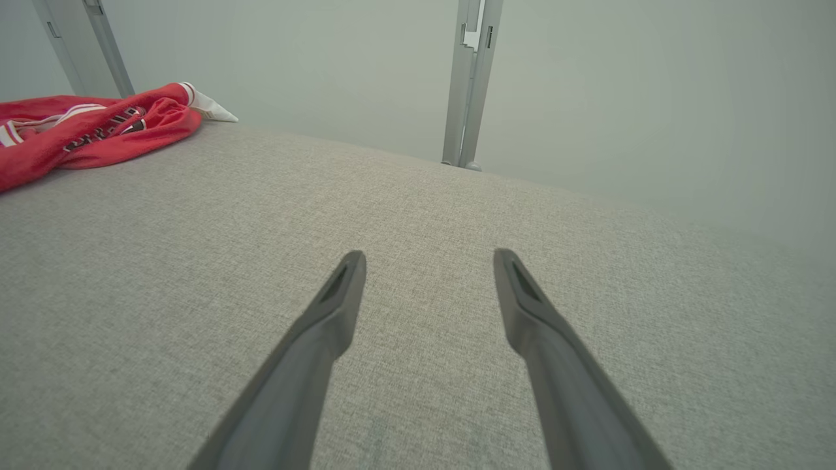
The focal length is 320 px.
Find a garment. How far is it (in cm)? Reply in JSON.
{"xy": [98, 126], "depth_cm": 32.0}
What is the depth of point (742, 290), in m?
0.24
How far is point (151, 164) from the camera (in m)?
0.32
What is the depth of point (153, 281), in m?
0.20
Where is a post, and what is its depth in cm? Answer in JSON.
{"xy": [470, 79], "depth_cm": 57.6}
